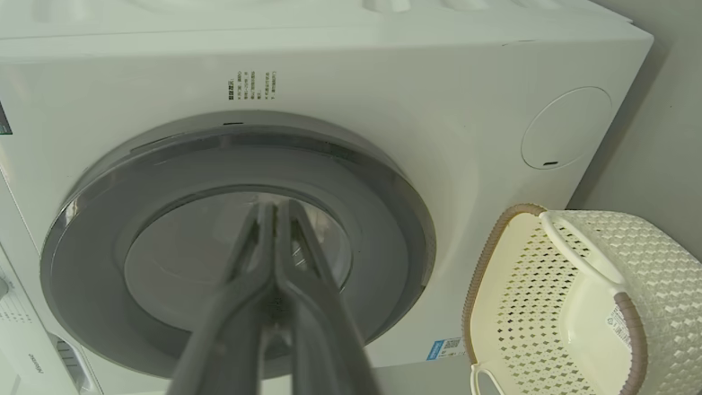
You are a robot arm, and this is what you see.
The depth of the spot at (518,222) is twenty-two inches.
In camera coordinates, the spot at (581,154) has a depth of twenty-two inches.
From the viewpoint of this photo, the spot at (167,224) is nineteen inches away.
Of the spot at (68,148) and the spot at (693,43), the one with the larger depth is the spot at (693,43).
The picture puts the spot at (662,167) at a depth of twenty-one inches.
